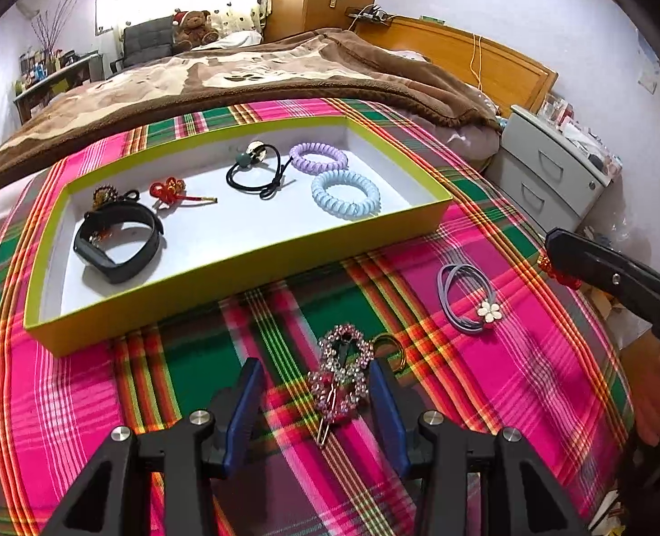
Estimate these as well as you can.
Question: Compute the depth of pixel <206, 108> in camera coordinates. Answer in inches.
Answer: 15.8 inches.

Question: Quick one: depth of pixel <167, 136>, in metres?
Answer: 0.261 metres.

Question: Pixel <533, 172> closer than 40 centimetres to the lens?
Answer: No.

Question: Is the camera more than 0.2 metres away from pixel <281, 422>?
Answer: No.

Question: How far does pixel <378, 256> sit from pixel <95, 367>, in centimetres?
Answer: 18.2 centimetres.

